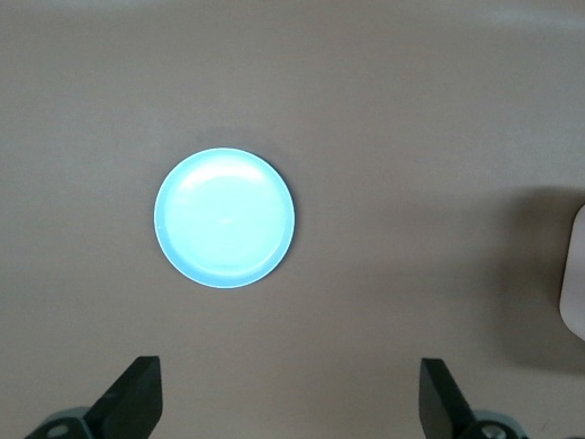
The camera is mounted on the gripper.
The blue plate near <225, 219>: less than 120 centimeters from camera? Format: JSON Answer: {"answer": true}
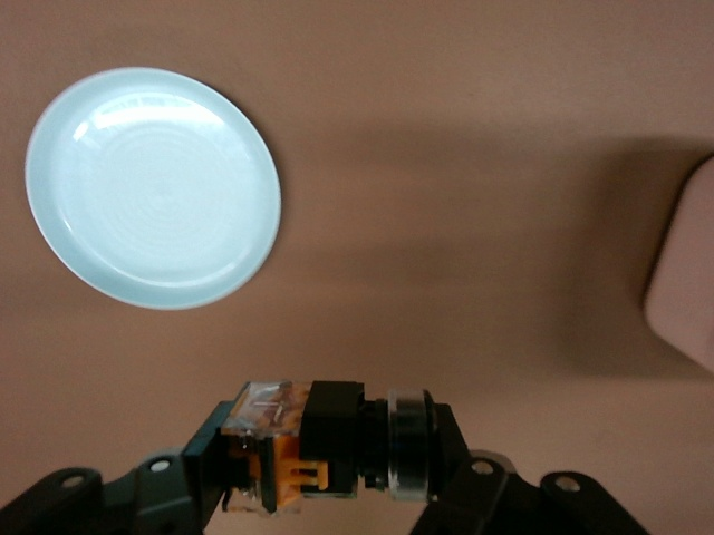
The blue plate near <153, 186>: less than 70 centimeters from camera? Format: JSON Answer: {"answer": true}
